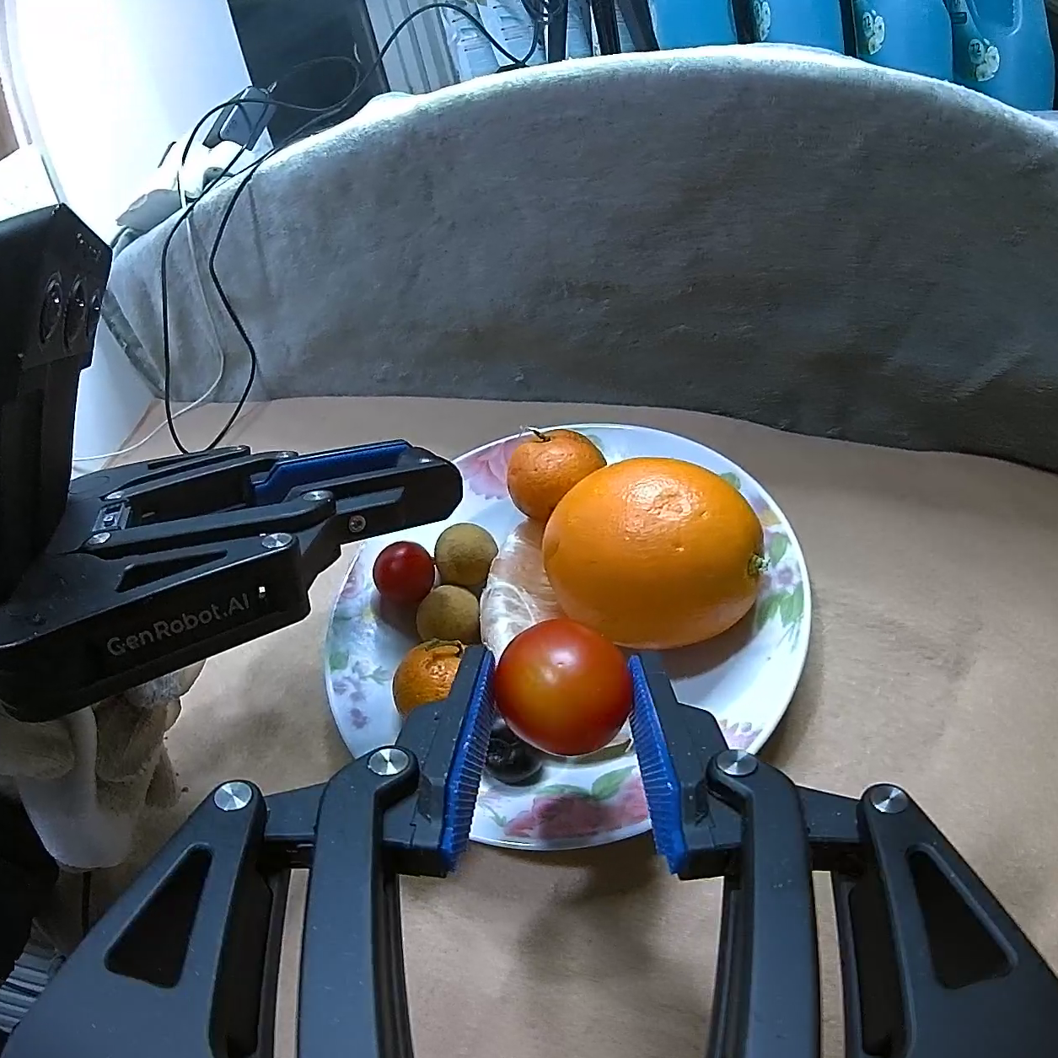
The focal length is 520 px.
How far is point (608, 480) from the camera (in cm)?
16.3
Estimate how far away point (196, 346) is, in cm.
37.0
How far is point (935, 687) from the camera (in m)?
0.149
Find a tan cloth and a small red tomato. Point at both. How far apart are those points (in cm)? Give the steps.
Tan cloth: pixel (554, 957), depth ≈ 12.1 cm
Small red tomato: pixel (563, 683), depth ≈ 10.5 cm
Gap in the image plane ≈ 10.1 cm
Depth gap = 12.1 − 10.5 = 1.6 cm
Distance = √(gap in the image plane² + depth gap²) = √(10.1² + 1.6²) = 10.2 cm
